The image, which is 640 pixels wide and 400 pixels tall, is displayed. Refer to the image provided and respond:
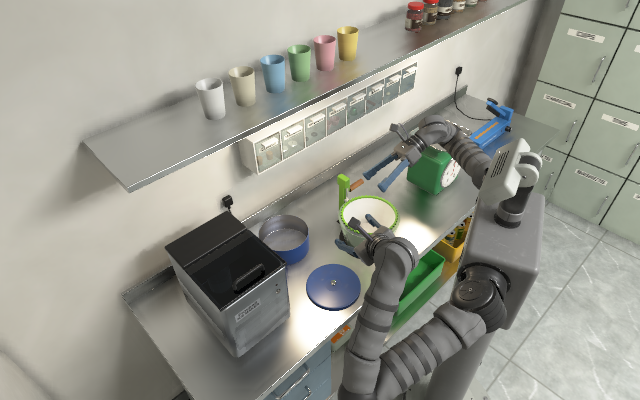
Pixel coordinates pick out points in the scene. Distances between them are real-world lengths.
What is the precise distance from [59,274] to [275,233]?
0.771m

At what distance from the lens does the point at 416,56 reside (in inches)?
80.37

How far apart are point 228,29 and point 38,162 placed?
64.2 centimetres

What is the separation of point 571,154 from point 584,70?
56.5 cm

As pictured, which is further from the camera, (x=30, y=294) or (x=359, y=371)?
(x=30, y=294)

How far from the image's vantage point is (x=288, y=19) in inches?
55.21

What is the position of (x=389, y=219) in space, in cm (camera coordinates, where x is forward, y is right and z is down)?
(167.0, 27.8, 7.8)

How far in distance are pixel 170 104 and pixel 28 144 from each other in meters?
0.380

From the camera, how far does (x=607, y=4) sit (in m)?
2.264

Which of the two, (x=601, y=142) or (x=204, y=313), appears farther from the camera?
(x=601, y=142)

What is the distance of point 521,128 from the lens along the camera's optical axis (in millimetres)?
2292

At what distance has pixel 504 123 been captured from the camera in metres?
2.222

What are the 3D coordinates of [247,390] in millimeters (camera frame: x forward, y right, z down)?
(1258, -218, 574)

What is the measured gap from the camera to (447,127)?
1.421 meters

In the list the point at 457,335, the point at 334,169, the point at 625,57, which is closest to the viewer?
the point at 457,335

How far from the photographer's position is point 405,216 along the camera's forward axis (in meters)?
1.800

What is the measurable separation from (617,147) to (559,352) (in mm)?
1309

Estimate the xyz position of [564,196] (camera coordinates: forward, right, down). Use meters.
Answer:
(2.973, 1.741, -0.025)

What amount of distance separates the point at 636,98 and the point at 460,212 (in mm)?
1458

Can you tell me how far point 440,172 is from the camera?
1799 mm

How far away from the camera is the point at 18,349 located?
4.234ft

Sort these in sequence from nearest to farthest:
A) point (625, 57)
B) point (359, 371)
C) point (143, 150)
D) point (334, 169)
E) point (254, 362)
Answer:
point (359, 371) < point (143, 150) < point (254, 362) < point (334, 169) < point (625, 57)
